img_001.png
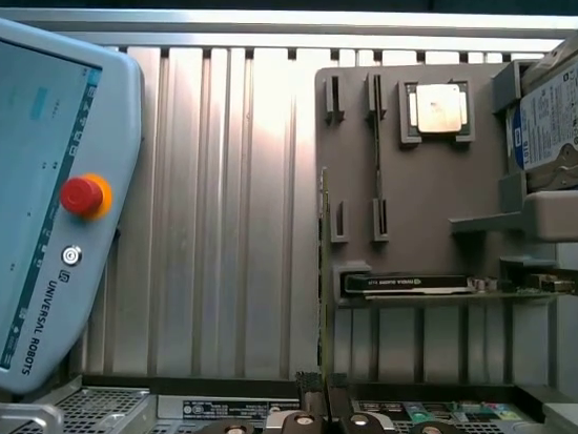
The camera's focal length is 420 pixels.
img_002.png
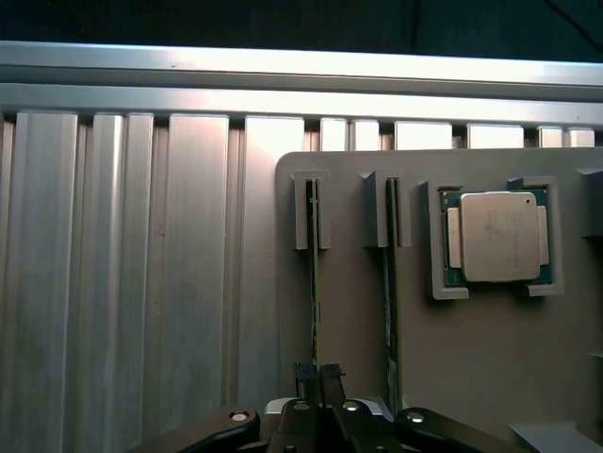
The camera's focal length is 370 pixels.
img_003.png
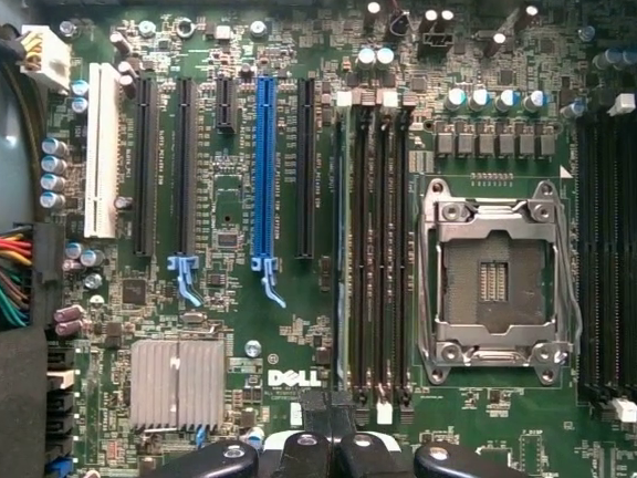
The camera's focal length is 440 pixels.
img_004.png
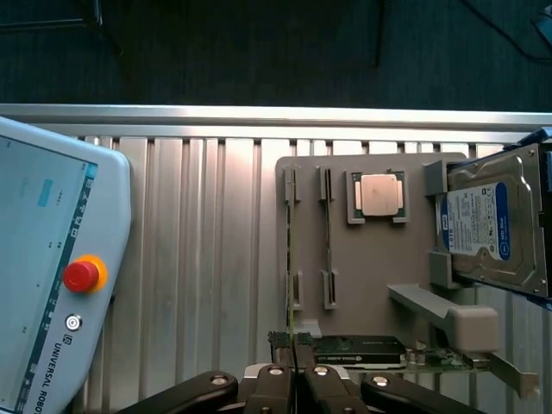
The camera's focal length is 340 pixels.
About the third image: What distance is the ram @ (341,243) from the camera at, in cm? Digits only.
21.3
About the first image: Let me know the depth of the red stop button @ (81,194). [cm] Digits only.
32.4
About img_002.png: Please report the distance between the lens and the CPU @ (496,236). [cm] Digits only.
17.5
